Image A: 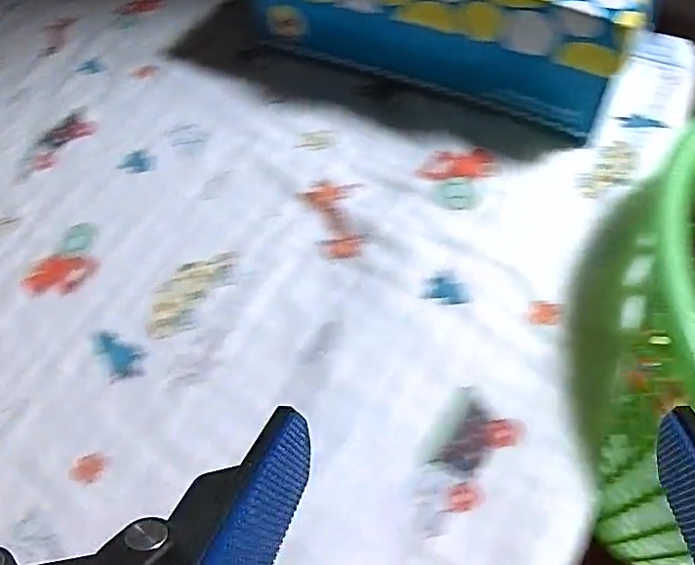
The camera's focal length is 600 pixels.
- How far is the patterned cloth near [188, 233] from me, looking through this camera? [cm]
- around 28.6 cm
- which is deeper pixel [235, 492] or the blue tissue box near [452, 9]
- the blue tissue box near [452, 9]
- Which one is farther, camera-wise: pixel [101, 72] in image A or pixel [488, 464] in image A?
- pixel [101, 72] in image A
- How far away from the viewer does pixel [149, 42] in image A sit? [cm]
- around 37.8 cm
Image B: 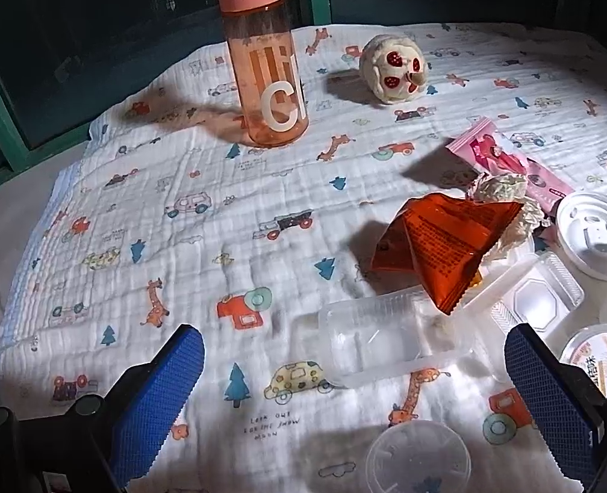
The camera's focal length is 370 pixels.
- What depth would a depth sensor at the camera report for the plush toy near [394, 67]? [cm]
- around 39.3 cm
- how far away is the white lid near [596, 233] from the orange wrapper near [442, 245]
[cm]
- around 16.0 cm
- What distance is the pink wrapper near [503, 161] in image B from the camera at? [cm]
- around 29.8 cm
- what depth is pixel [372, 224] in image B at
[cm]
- around 30.3 cm
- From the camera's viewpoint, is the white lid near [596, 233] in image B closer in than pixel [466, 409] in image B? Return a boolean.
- false
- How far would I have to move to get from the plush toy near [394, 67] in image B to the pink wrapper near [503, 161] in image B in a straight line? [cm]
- around 18.2 cm
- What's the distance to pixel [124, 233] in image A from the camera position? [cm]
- around 28.8 cm
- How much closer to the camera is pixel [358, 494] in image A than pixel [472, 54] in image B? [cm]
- 31.6 cm
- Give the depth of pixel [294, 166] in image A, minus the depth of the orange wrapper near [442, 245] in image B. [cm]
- 8.2 cm
